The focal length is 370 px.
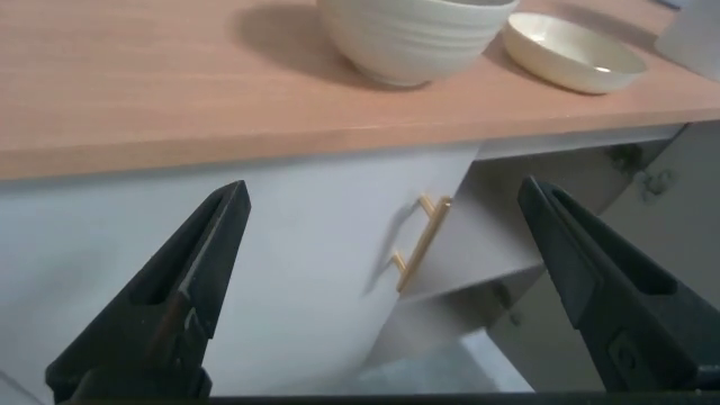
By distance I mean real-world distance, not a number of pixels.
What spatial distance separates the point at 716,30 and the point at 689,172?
0.566ft

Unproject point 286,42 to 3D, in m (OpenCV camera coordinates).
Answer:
(-0.052, -0.116, 0.258)

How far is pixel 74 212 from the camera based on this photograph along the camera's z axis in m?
0.206

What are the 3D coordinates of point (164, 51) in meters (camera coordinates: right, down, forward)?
(-0.112, -0.090, 0.210)

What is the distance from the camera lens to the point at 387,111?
0.237 m

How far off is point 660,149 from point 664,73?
0.110 m

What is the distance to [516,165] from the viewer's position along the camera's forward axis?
0.733m

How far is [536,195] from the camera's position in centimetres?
11.5

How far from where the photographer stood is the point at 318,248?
13.15 inches

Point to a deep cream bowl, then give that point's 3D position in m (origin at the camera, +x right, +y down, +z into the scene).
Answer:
(413,36), at (0.032, -0.101, 0.217)

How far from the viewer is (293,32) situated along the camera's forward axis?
269mm

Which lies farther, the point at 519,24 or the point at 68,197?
the point at 519,24

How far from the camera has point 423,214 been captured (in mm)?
364

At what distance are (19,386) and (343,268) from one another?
0.973 feet

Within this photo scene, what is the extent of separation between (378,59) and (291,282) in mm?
226

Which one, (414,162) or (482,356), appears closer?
(414,162)

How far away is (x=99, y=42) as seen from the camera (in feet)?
0.642

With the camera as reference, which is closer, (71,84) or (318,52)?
(71,84)

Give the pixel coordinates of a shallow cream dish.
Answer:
[574, 51]
